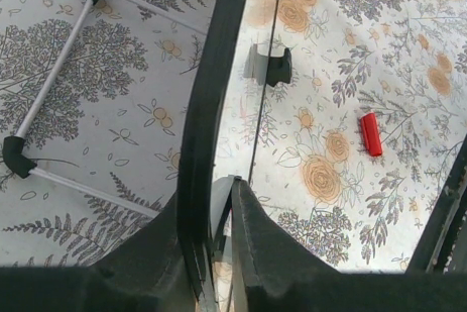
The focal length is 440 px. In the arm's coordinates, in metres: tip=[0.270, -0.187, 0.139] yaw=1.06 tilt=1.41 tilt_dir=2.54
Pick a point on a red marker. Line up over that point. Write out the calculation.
Red marker: pixel (366, 122)
Where the gripper would land: (114, 263)
Offset right in the picture ≈ 0.219 m
Offset up in the picture ≈ 0.150 m
Picture right, in the arm's axes = (cos(yaw), sin(yaw)) = (cos(1.06), sin(1.06)) = (0.489, 0.872)
Picture up, in the arm's axes = (-sin(yaw), cos(yaw)) = (-0.872, 0.489)
Move = offset right · picture right + offset up · picture up = 0.219 · (0.489, 0.872) + 0.150 · (-0.872, 0.489) = (-0.024, 0.264) m
New position = tip + move = (0.270, -0.187) + (-0.024, 0.264) = (0.246, 0.077) m
Length of the move = √((-0.024)² + 0.264²) = 0.265 m
Lined up to begin with (within 0.02 m)? 0.265 ≥ 0.02, so no
